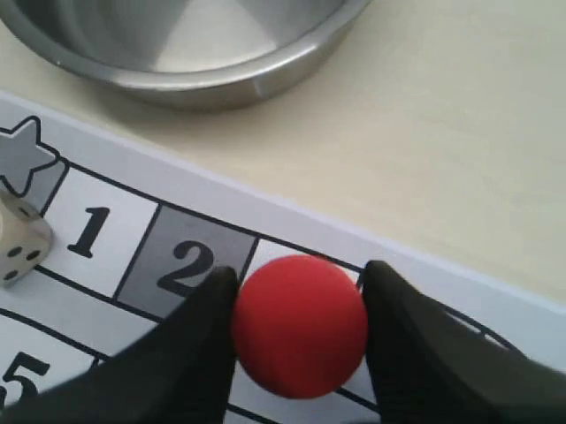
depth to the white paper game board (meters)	0.188
